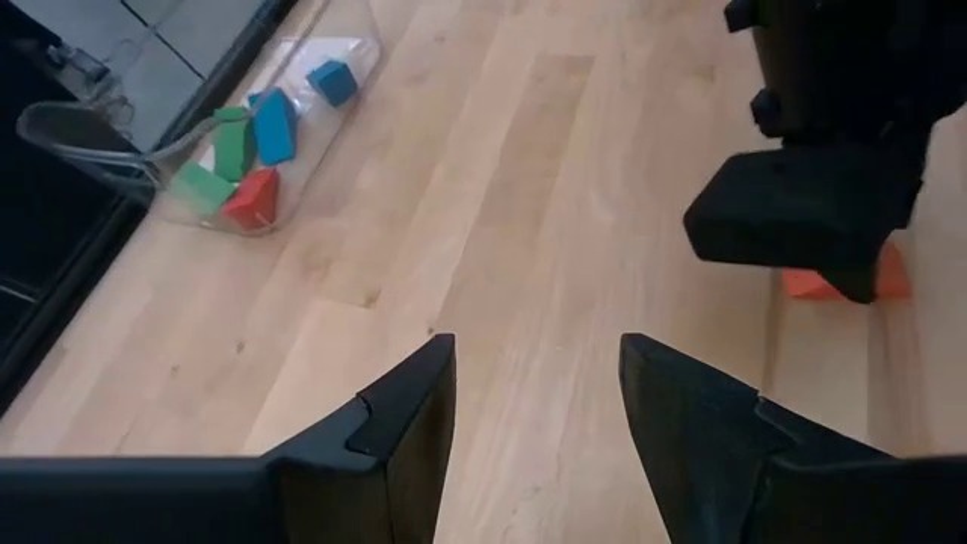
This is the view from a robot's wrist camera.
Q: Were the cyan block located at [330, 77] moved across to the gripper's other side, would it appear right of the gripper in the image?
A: Yes
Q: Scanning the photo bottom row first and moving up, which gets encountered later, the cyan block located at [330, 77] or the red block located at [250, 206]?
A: The cyan block
